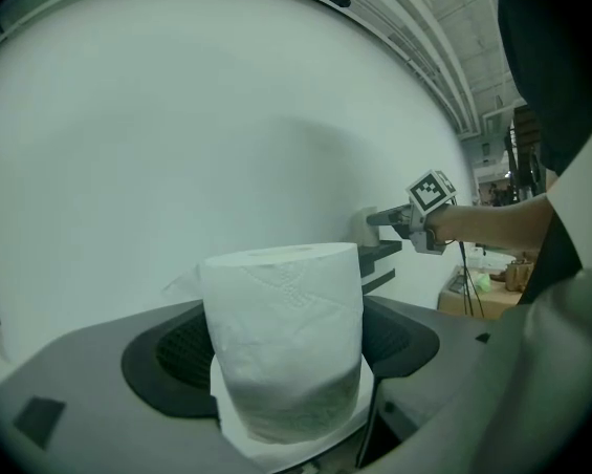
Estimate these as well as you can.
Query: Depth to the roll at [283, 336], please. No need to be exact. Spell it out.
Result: Five centimetres
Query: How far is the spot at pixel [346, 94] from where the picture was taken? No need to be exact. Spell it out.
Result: Thirty-eight centimetres
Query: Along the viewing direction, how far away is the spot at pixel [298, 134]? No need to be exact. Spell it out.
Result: Thirty-one centimetres
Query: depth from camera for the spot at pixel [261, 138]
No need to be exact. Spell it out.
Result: Twenty-eight centimetres
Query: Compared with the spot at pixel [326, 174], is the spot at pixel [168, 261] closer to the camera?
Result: Yes
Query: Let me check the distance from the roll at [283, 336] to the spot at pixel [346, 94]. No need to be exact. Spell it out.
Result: Sixty centimetres
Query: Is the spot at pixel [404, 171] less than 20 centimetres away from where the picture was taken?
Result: No
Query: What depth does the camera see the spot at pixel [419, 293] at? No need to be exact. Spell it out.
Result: Fifty-eight centimetres
